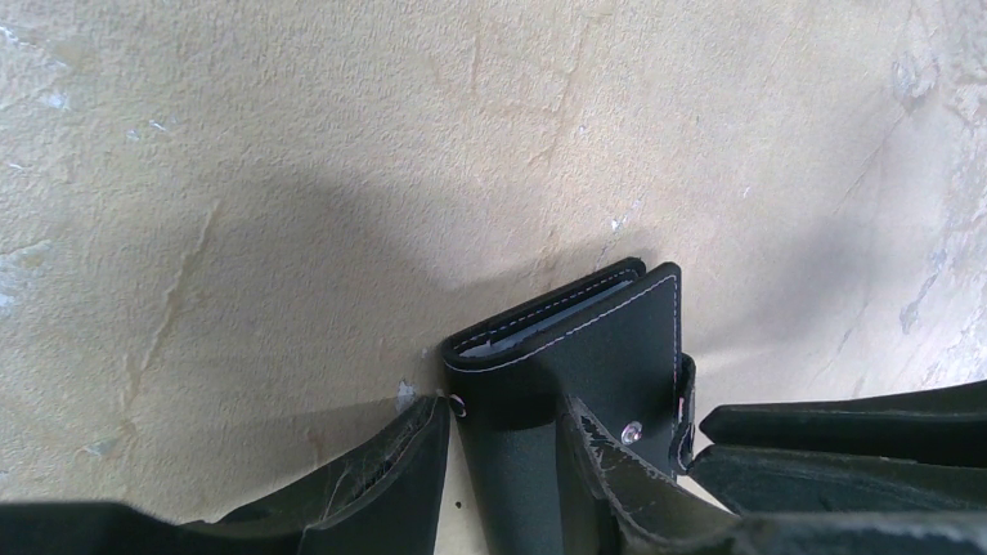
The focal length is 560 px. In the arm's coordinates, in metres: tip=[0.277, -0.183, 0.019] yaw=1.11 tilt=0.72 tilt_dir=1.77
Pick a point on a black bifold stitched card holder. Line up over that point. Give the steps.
Black bifold stitched card holder: pixel (582, 344)
Where the gripper would land: (499, 407)
Error right in the image ≈ 0.023 m
Error up in the image ≈ 0.015 m
Image right, in the arm's axes = (cos(yaw), sin(yaw)) = (cos(1.11), sin(1.11)) = (0.445, 0.896)
Image up, in the arm's axes = (-sin(yaw), cos(yaw)) = (-0.896, 0.445)
Move = error right × image right + error up × image up = 0.023 × (0.445, 0.896) + 0.015 × (-0.896, 0.445) = (-0.003, 0.027) m
Target = tip + move = (0.277, -0.183) + (-0.003, 0.027) = (0.274, -0.156) m
Distance to move = √((-0.003)² + 0.027²) = 0.027 m
Lined up before the move (within 0.02 m)? 0.027 ≥ 0.02, so no
